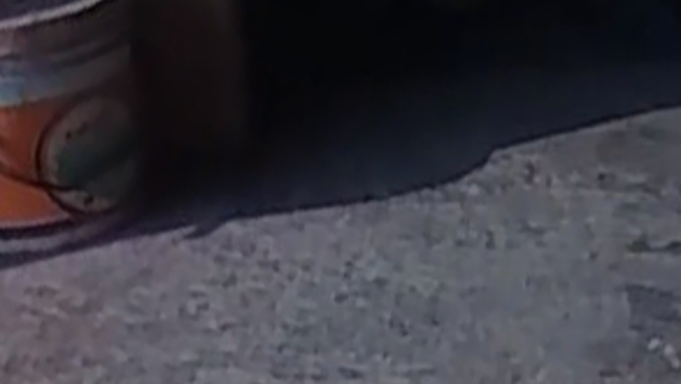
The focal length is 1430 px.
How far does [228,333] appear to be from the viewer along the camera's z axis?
1.038 meters

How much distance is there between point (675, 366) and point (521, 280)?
6.27 inches

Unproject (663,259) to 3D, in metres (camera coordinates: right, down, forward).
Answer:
(0.251, 0.052, 1.095)

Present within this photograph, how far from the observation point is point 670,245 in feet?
3.676

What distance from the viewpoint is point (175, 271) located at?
1113 millimetres

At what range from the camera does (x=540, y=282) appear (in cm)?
106.0

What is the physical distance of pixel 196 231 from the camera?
120.0 cm

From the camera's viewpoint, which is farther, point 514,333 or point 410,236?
point 410,236

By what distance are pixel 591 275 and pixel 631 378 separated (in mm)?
137

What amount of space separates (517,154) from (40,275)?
43.6cm

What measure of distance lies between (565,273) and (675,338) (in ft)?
0.371

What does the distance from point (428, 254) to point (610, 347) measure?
20.5 cm

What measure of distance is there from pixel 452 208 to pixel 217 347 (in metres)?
0.278

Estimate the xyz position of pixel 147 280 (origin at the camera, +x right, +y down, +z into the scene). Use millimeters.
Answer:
(-146, 68, 1107)

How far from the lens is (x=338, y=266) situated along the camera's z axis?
44.13 inches

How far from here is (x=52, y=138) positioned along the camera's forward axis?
3.733 ft

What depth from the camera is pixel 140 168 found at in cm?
120.4

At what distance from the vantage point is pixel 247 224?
1196mm

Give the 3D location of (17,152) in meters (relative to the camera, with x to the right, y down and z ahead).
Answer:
(-0.249, -0.030, 1.133)

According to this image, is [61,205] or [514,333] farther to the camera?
[61,205]
